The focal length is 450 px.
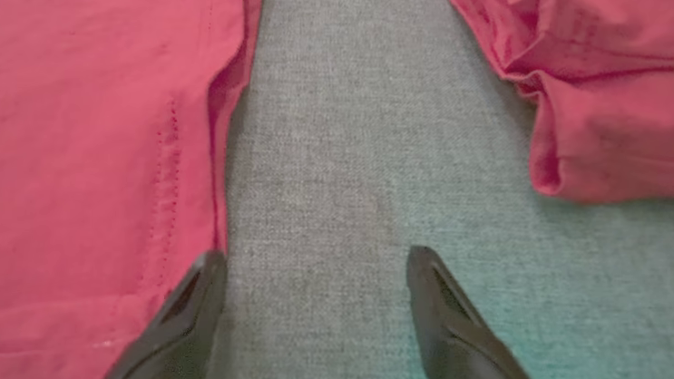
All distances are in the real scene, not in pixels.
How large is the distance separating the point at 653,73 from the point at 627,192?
0.03 m

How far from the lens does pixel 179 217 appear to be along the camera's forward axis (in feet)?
0.38

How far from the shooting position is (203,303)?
8.8 centimetres

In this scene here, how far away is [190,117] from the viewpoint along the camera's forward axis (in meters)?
0.13

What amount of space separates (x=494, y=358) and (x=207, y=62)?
0.12 metres

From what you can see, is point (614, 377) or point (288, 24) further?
point (288, 24)

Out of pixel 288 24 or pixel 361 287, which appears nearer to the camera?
pixel 361 287

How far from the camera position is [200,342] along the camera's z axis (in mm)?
83

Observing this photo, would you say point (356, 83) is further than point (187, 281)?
Yes

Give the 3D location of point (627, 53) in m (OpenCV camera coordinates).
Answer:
(0.074, -0.035, 0.120)

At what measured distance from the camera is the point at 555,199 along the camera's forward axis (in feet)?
0.40

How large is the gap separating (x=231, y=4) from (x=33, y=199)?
3.72 inches

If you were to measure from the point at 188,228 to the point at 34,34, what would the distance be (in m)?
0.11

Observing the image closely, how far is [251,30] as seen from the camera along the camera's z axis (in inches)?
6.49

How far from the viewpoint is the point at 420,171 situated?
12.8cm

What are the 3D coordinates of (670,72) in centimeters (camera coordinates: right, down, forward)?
(8.5, -3.0, 11.9)

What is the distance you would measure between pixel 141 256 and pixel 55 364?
3.1 cm

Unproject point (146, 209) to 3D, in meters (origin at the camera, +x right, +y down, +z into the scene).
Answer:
(-0.051, 0.005, 0.117)

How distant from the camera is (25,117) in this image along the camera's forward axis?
0.14 meters

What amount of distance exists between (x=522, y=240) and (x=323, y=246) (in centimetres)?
5.0

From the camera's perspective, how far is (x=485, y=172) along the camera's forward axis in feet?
0.42

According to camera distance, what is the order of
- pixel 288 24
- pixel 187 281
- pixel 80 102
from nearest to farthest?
1. pixel 187 281
2. pixel 80 102
3. pixel 288 24

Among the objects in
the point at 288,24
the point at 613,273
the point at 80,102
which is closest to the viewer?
the point at 613,273
